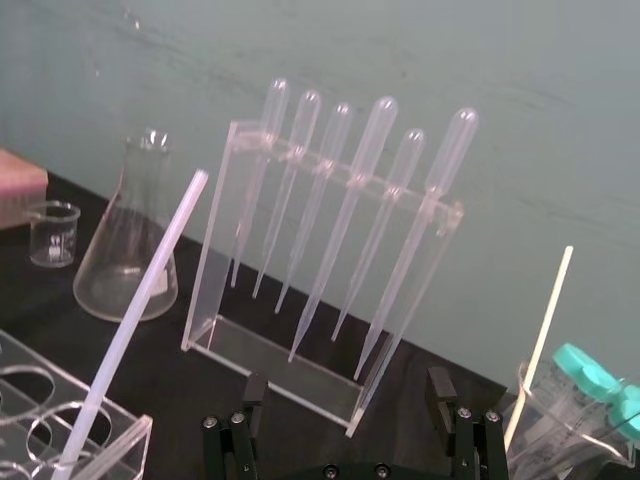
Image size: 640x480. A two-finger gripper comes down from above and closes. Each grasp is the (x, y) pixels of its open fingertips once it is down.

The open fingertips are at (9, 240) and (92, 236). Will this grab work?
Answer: Yes

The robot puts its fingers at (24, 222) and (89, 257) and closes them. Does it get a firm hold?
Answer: Yes

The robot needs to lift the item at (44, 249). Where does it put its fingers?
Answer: [[12, 238], [91, 241]]

